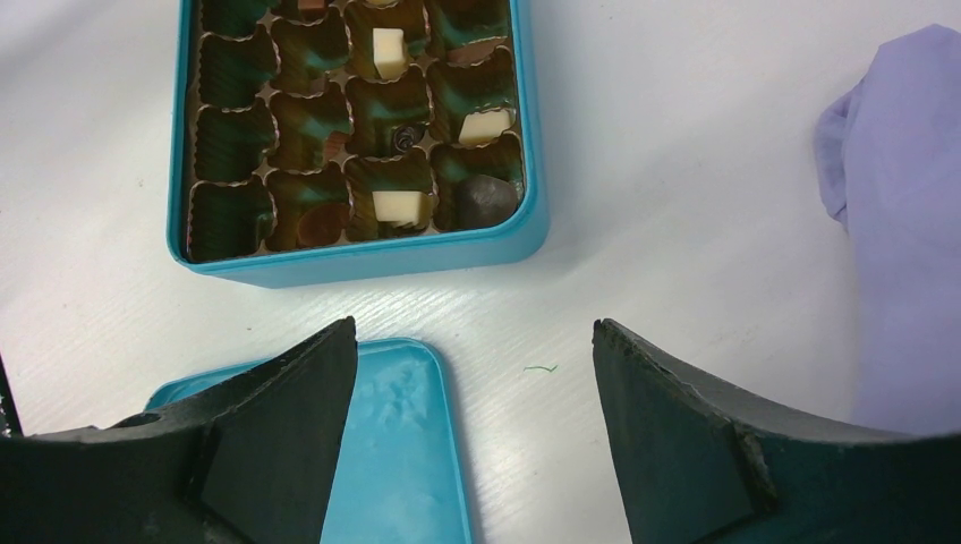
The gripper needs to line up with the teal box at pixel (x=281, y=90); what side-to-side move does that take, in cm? 10.3 cm left
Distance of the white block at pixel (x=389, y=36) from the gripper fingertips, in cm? about 18.2 cm
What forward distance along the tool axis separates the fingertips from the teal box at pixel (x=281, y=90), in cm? about 15.9 cm
